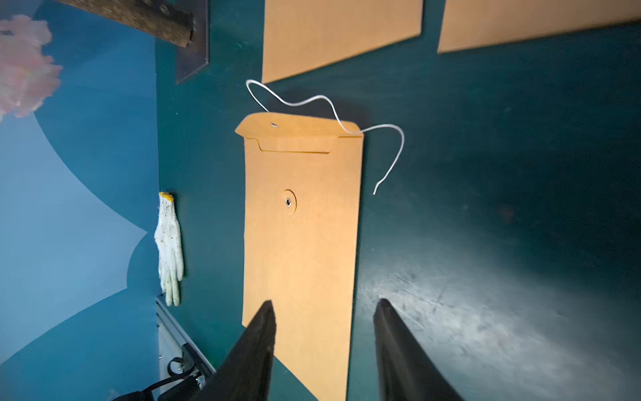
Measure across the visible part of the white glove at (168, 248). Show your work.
Actual size ≈ 22.7 cm
Edges: (163, 192), (175, 305)
Size in the image = sqrt((175 - 163)^2 + (305 - 192)^2) = 114 px
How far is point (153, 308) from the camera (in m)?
0.614
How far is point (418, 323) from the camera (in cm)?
15.8
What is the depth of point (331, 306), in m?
0.208
